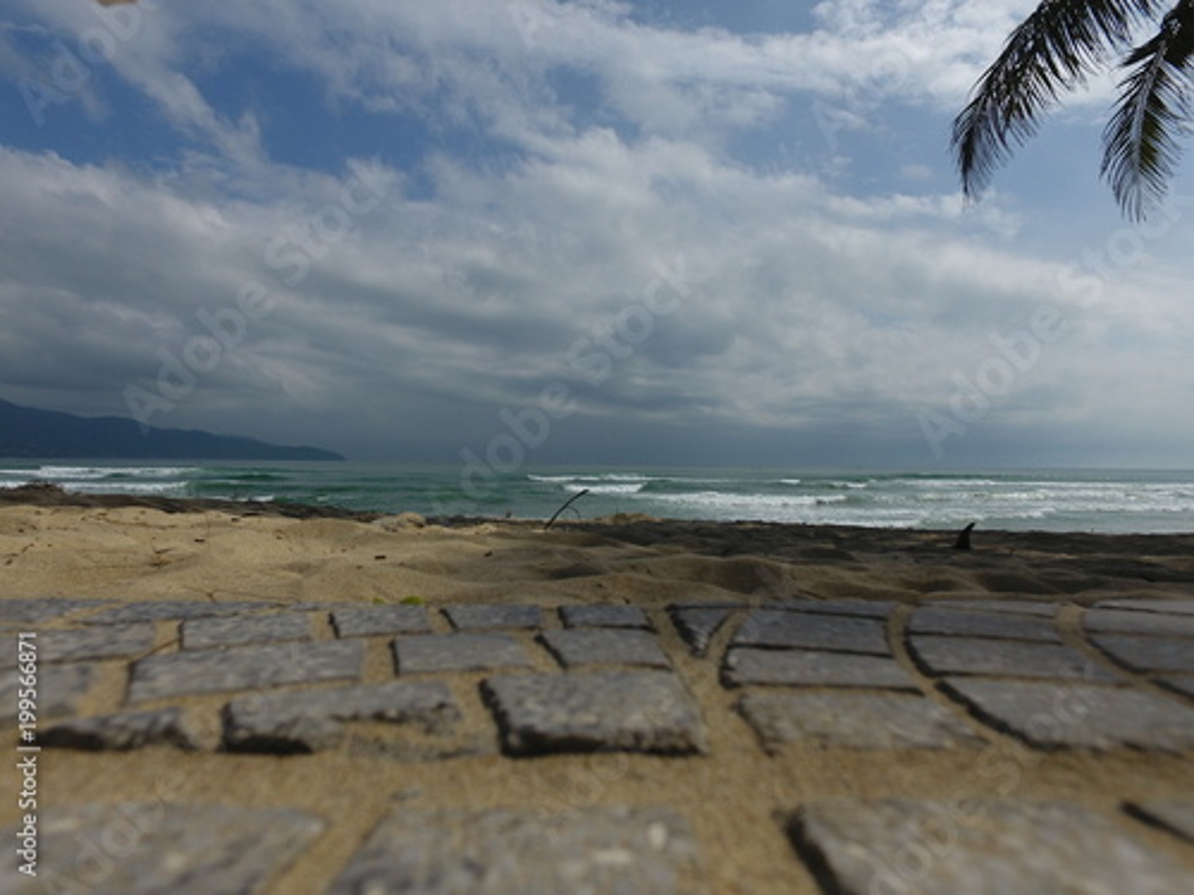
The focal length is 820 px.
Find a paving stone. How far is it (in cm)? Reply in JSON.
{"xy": [853, 721], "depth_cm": 33.0}
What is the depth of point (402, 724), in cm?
32.6
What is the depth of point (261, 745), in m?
0.310
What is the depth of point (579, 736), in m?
0.311
